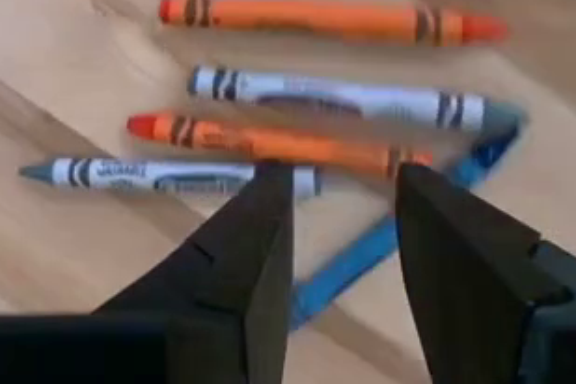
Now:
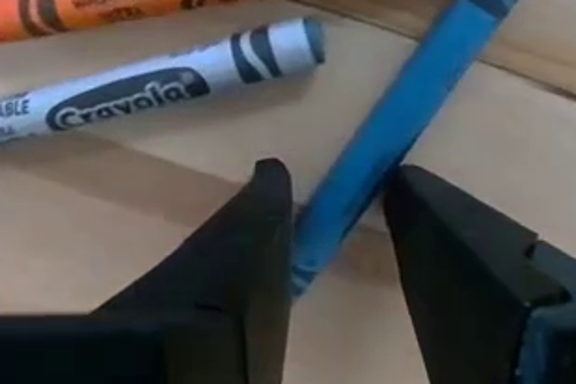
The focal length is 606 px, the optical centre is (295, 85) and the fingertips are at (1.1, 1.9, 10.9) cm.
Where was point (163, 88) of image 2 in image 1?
[227, 184]
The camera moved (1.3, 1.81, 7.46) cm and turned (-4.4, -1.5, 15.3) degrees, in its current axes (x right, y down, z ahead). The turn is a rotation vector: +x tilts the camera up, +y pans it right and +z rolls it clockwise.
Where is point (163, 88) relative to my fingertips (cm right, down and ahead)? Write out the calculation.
Same point in image 1: (227, 184)
Lens distortion: small
Without the rotation = (227, 184) rotated by (4.4, 1.5, -15.3) degrees = (265, 149)
Parallax in x = 265 - 163 = 102 px
Pixels from centre = 265 - 295 = -30 px
Depth = (focal length * move right - pixels from centre * move ahead) / parallax = (606 * 1.3 - (-30) * 7.46) / 102 = (787.8 - (-223.8)) / 102 = 1011.6 / 102 = 9.9 cm
Right of the camera = (x - centre x) * depth / focal length = (163 - 295) * 9.9 / 606 = -2.2 cm
Down from the camera = (y - centre y) * depth / focal length = (88 - 85) * 9.9 / 606 = 0.0 cm
Offset = (right, down, depth) - fingertips = (-2.2, 0.0, 9.9) - (1.1, 1.9, 10.9) = (-3.3, -1.9, -1.0) cm
Between the fingers? no
